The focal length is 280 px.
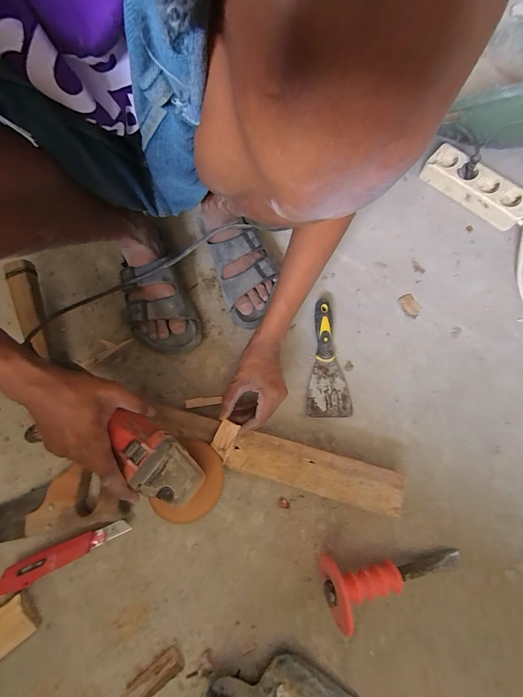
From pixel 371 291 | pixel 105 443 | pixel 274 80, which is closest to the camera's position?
pixel 274 80

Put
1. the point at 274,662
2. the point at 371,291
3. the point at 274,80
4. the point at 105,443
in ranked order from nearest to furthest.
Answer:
the point at 274,80, the point at 105,443, the point at 274,662, the point at 371,291

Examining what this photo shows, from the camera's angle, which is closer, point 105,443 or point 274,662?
point 105,443

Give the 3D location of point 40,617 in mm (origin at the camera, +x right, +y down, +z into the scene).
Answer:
(-298, 363, 375)

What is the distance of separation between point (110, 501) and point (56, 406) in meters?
0.187

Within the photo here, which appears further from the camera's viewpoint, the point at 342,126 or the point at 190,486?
the point at 190,486

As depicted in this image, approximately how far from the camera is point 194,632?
37.3 centimetres

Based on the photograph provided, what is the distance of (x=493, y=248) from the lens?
20.39 inches

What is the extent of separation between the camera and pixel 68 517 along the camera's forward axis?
1.283 feet

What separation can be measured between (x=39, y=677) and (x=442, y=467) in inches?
24.41

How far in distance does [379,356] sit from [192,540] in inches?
15.98

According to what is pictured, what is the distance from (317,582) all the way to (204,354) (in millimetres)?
377

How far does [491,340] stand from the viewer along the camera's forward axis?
47.9 centimetres

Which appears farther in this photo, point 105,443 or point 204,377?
point 204,377

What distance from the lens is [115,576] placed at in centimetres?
39.3

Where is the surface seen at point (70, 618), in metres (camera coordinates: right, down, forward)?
(-0.261, 0.370, 0.379)

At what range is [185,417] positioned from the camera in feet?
1.348

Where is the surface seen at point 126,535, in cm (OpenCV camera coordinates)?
(-19.8, 27.4, 40.6)

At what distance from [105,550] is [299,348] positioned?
16.53 inches

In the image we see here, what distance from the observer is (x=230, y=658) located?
36.5cm

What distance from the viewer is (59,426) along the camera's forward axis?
0.297 m

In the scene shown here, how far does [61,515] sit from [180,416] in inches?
8.40

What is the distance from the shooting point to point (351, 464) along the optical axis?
39.3cm
